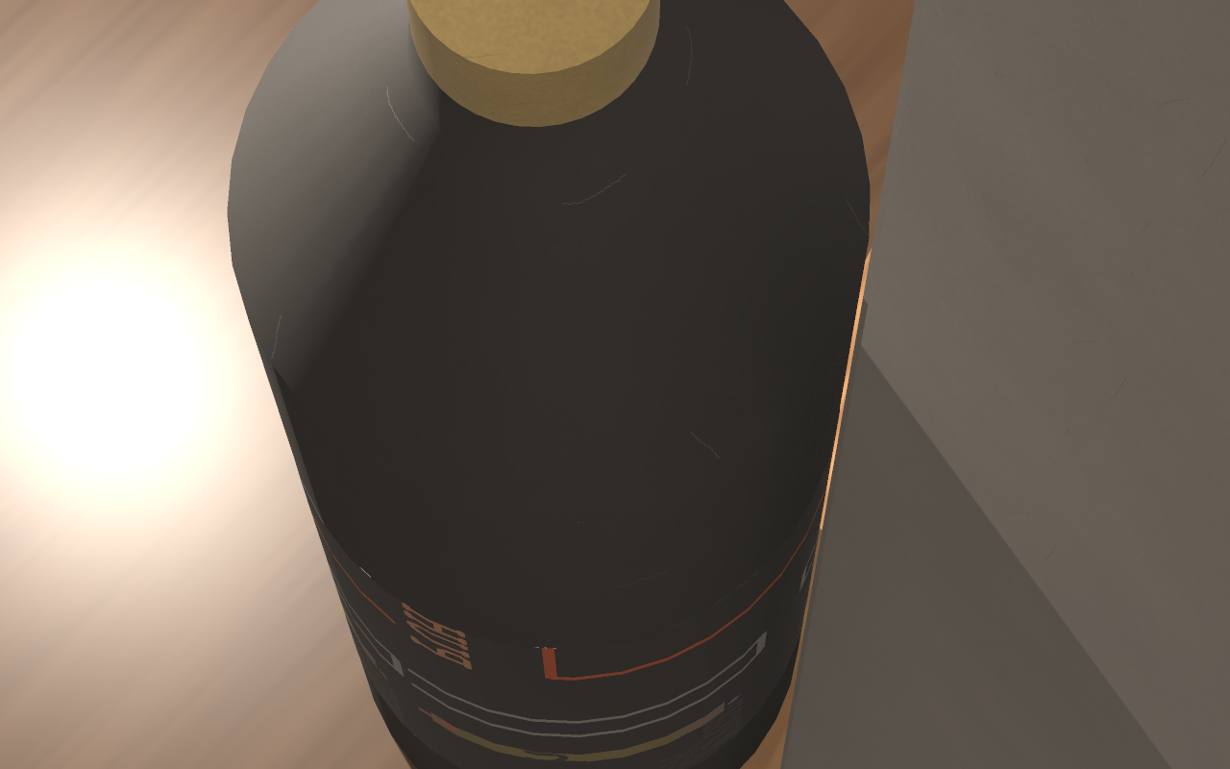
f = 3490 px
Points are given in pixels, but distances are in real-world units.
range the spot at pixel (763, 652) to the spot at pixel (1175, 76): 343 mm
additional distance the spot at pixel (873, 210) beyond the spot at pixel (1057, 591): 335 mm
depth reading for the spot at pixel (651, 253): 437 mm
